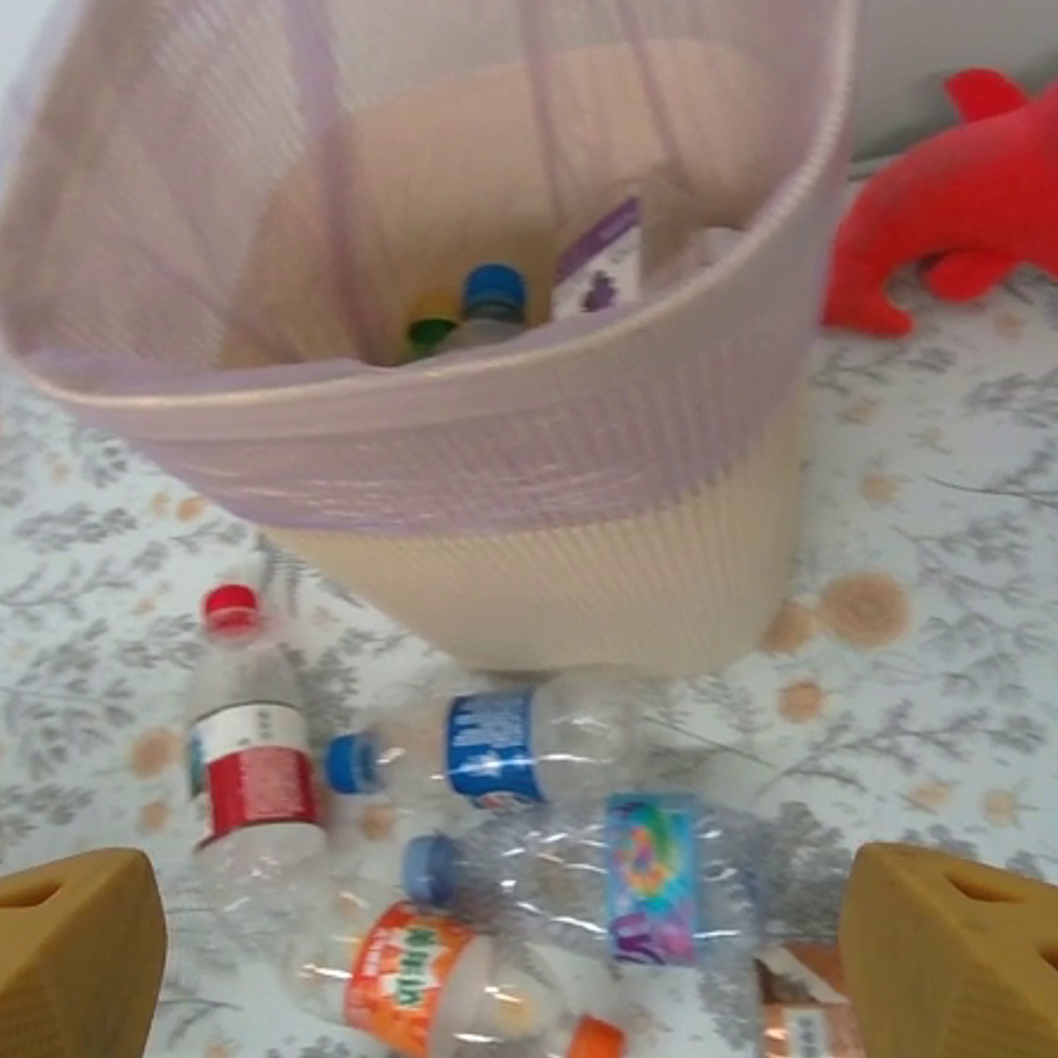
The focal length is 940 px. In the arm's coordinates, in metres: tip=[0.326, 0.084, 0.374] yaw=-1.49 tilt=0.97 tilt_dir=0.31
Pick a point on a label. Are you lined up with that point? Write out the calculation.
Label: at (491, 768)
Going straight down, the gripper lands at: (753, 996)
Offset right in the image: about -0.106 m
Offset up in the image: about 0.096 m
Image right, in the arm's axes = (cos(yaw), sin(yaw)) = (cos(-1.49), sin(-1.49)) = (0.081, -0.997)
Image up, in the arm's axes = (-sin(yaw), cos(yaw)) = (0.997, 0.081)
Move = offset right * image right + offset up * image up = -0.106 * (0.081, -0.997) + 0.096 * (0.997, 0.081) = (0.087, 0.113) m
New position = tip + move = (0.326, 0.084) + (0.087, 0.113) = (0.413, 0.197) m
Length of the move = sqrt(0.087^2 + 0.113^2) = 0.143 m
Lined up (within 0.02 m)? 0.143 >= 0.02, so no
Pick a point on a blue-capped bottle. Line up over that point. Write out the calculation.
Blue-capped bottle: at (555, 744)
Going straight down, the gripper lands at: (753, 996)
Offset right in the image: about -0.075 m
Offset up in the image: about 0.104 m
Image right, in the arm's axes = (cos(yaw), sin(yaw)) = (cos(-1.49), sin(-1.49)) = (0.081, -0.997)
Image up, in the arm's axes = (-sin(yaw), cos(yaw)) = (0.997, 0.081)
Move = offset right * image right + offset up * image up = -0.075 * (0.081, -0.997) + 0.104 * (0.997, 0.081) = (0.098, 0.083) m
New position = tip + move = (0.326, 0.084) + (0.098, 0.083) = (0.424, 0.167) m
Length of the move = sqrt(0.098^2 + 0.083^2) = 0.128 m
Lined up already (within 0.02 m)? 0.128 >= 0.02, so no
